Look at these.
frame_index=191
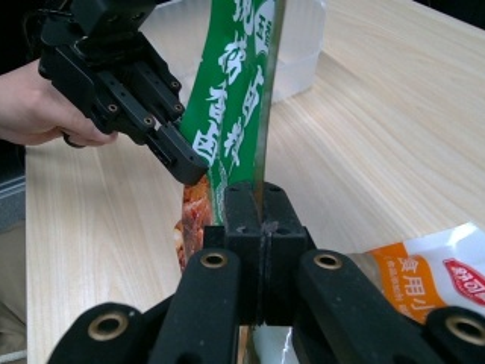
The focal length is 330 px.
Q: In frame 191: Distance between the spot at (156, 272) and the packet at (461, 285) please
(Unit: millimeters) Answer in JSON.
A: {"result_mm": 218}
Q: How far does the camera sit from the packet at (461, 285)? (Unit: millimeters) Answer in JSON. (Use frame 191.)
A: {"result_mm": 230}
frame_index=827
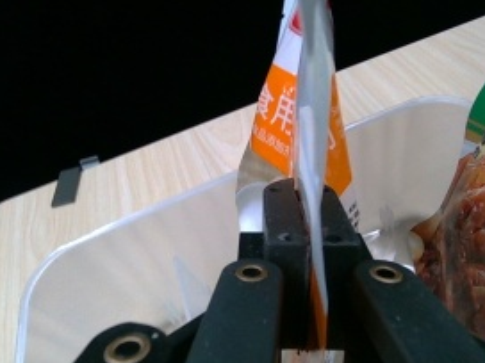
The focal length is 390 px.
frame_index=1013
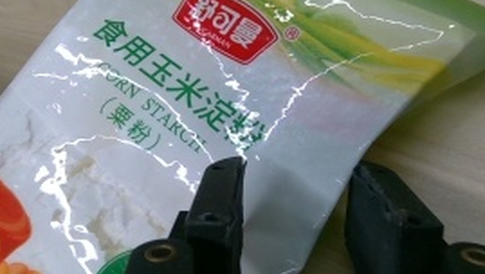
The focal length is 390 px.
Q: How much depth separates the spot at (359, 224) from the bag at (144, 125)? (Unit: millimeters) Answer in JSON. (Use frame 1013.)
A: {"result_mm": 22}
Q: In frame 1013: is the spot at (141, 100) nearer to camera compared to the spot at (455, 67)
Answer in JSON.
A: {"result": false}
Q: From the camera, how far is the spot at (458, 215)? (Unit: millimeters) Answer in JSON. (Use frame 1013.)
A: {"result_mm": 109}
